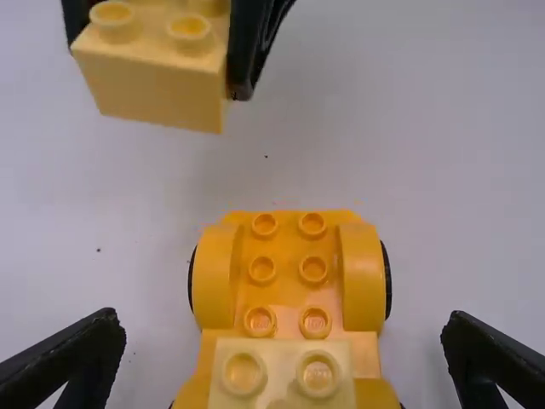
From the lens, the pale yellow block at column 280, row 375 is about 7.1 cm away.
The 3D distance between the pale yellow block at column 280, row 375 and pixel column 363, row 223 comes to 5.8 cm.
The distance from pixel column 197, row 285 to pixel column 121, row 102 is 5.2 cm.
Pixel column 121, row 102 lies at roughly 7.9 cm from the camera.
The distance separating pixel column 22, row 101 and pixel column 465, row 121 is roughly 25.7 cm.
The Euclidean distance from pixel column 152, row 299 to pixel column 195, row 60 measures 9.2 cm.
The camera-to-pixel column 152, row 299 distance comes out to 12.7 cm.
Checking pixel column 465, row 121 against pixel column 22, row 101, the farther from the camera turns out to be pixel column 22, row 101.
